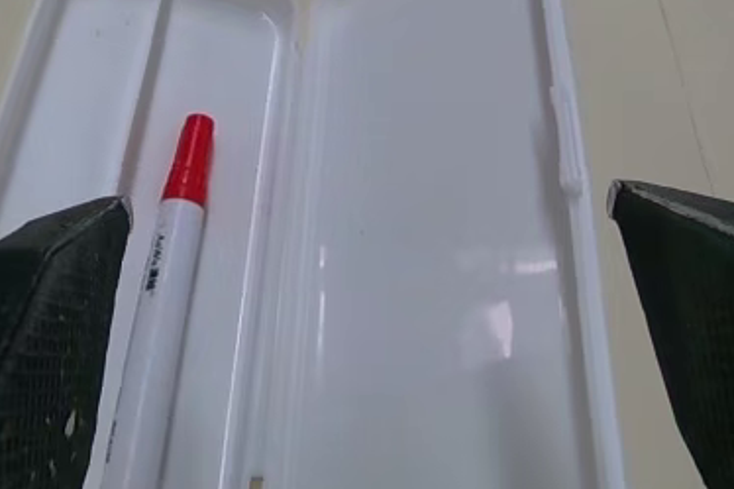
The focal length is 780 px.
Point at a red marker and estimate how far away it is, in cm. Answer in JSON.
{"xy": [156, 374], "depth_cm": 21.0}
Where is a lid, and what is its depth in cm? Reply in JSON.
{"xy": [448, 311], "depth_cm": 18.8}
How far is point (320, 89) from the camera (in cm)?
26.4
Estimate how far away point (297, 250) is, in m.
0.237
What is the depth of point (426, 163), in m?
0.213
